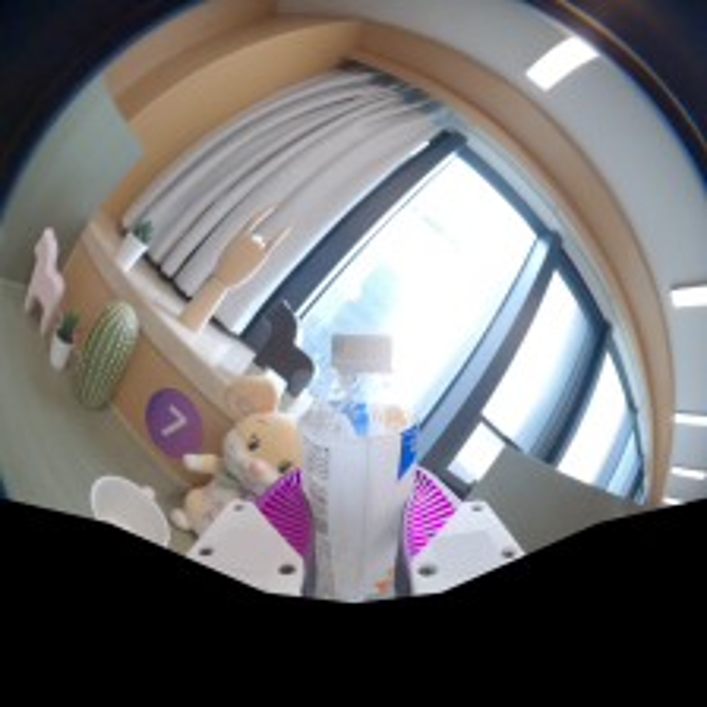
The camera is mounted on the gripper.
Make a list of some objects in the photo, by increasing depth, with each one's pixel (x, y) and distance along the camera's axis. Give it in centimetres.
- plush mouse toy: [260, 446], 29.9 cm
- wooden hand model: [244, 254], 46.8 cm
- gray curtain: [310, 149], 69.2 cm

